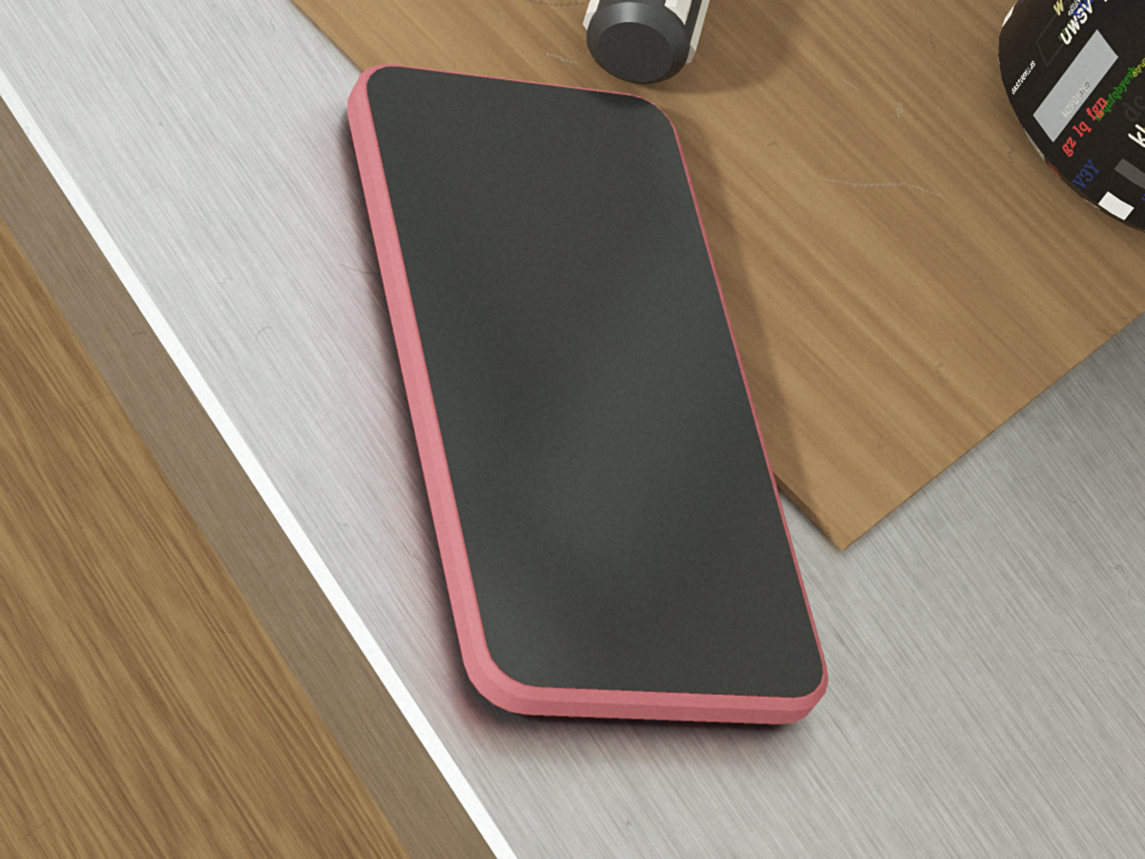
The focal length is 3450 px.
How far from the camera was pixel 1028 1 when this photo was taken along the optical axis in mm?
810

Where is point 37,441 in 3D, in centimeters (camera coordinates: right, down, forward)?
(-28.2, 0.6, 182.2)

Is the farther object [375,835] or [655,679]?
[375,835]

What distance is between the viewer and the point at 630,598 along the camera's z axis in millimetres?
668

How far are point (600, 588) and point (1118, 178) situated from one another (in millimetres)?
195

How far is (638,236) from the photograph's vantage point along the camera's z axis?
0.729m

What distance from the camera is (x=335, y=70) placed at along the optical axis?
0.737 meters

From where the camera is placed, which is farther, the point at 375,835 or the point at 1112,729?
the point at 375,835

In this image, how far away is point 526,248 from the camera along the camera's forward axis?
2.340ft

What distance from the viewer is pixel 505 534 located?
0.665 meters

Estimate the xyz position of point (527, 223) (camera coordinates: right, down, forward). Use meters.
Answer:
(-0.009, -0.043, 0.718)

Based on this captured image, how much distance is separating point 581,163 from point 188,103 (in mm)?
85

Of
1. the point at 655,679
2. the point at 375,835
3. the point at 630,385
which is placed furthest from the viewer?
the point at 375,835

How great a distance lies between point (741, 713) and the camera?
66.6 cm

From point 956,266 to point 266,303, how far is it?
0.561ft

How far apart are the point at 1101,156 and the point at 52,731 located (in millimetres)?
1025

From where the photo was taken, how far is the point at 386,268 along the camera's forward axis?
27.55 inches

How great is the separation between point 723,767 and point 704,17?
0.187 m

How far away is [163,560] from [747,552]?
1149mm

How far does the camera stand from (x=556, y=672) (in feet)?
2.132

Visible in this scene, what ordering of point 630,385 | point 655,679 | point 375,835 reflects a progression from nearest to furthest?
point 655,679 < point 630,385 < point 375,835

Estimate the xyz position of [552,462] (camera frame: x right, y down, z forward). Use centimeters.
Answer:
(-0.4, 0.7, 68.1)
